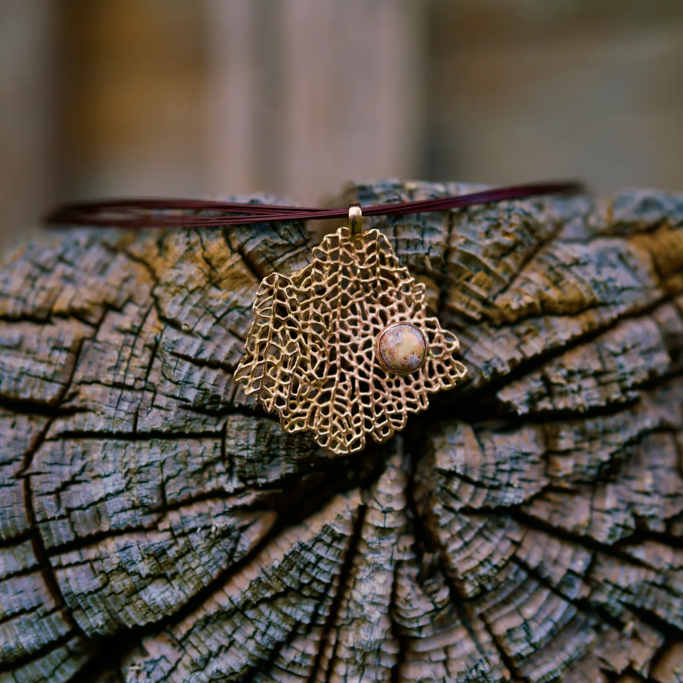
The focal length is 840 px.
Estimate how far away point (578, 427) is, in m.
0.190
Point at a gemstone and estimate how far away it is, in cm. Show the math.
Pixel: (401, 348)
Edges: (382, 331), (421, 364)
Apparent size = √((421 - 382)² + (364 - 331)²) = 51 px
True size ≈ 1.1 cm
Depth = focal length × true size / apparent size = 840 × 1.1 / 51 = 18.1 cm
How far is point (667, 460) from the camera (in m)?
0.196
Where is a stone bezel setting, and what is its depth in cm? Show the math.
Pixel: (389, 331)
Edges: (381, 365), (420, 330)
Apparent size = √((420 - 381)² + (365 - 330)²) = 52 px
True size ≈ 1.1 cm
Depth = focal length × true size / apparent size = 840 × 1.1 / 52 = 17.8 cm
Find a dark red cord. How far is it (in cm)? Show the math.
Pixel: (262, 210)
Edges: (45, 219), (582, 190)
Apparent size = √((582 - 45)² + (219 - 190)²) = 538 px
True size ≈ 12.7 cm
Depth = focal length × true size / apparent size = 840 × 12.7 / 538 = 19.8 cm
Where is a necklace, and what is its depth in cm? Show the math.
Pixel: (329, 314)
Edges: (62, 207), (463, 375)
Apparent size = √((463 - 62)² + (375 - 207)²) = 435 px
True size ≈ 9.4 cm
Depth = focal length × true size / apparent size = 840 × 9.4 / 435 = 18.2 cm
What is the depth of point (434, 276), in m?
0.191
